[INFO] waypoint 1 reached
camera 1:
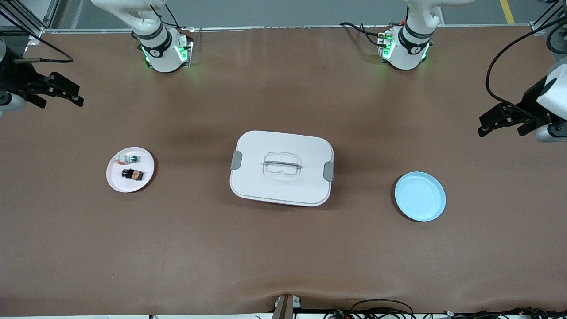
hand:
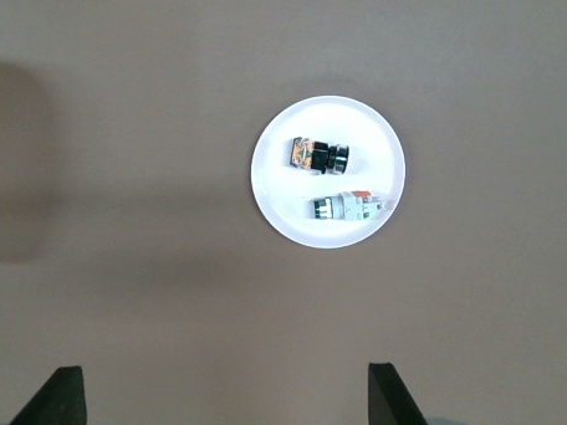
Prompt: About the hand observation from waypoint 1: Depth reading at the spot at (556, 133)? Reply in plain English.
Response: Its depth is about 0.595 m.

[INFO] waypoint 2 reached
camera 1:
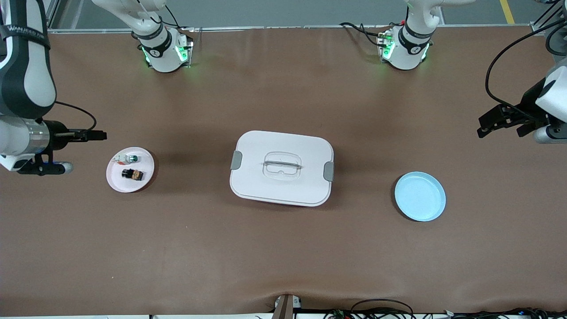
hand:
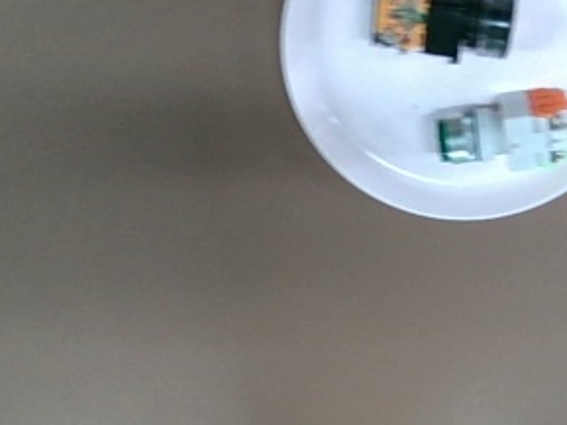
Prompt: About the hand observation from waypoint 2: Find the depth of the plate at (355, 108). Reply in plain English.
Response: About 0.413 m from the camera.

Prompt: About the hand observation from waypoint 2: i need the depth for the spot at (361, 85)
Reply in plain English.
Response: Estimated at 0.407 m.

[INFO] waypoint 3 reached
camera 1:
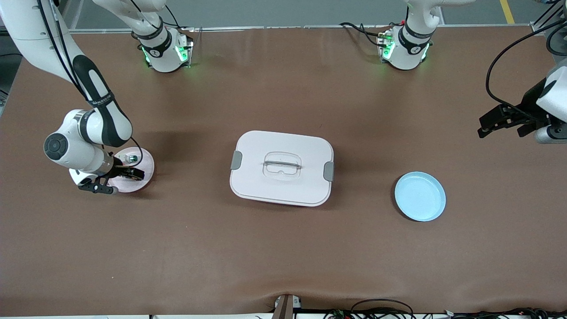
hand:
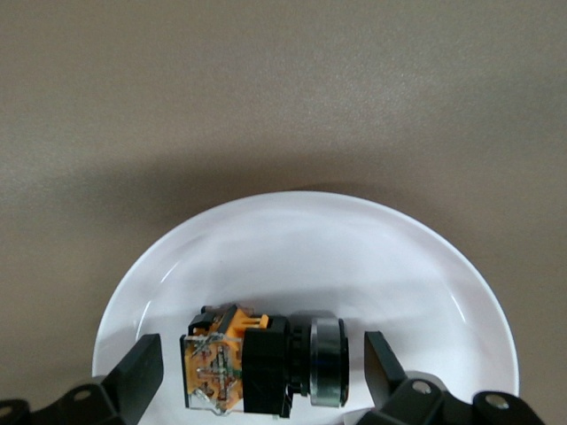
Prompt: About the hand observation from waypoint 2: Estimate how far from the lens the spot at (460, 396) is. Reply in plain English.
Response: Close to 0.502 m.

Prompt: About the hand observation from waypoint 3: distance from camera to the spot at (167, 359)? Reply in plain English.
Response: Roughly 0.165 m.

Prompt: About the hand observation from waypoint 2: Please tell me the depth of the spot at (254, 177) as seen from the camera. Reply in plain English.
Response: Roughly 0.448 m from the viewpoint.

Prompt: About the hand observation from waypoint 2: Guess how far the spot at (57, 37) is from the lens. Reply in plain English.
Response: It's roughly 0.429 m from the lens.

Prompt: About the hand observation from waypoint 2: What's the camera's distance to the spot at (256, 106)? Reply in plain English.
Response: Looks like 0.427 m.

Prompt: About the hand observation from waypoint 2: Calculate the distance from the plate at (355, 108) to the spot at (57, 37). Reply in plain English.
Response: 0.163 m

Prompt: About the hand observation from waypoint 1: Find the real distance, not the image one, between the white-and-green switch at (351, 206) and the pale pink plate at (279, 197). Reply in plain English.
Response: The distance is about 0.091 m.

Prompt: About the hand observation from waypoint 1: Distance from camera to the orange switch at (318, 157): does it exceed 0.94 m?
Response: no

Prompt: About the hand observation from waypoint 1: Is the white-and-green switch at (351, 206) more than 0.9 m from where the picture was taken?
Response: no

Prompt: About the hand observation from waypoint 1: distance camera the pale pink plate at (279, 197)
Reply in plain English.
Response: I'd say 0.601 m.

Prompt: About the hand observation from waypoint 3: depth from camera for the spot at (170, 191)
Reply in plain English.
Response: Close to 0.153 m.

